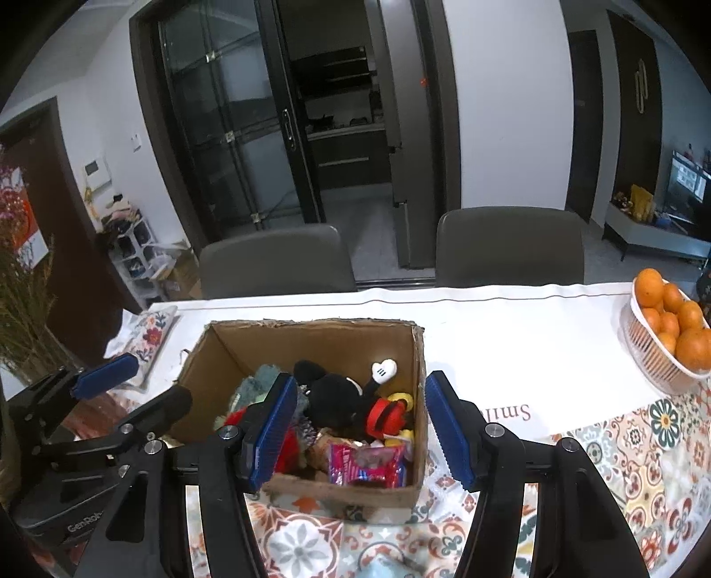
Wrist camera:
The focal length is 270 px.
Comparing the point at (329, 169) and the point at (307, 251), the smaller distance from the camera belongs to the point at (307, 251).
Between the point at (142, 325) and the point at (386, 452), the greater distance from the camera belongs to the point at (142, 325).
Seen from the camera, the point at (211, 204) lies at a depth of 139.6 centimeters.
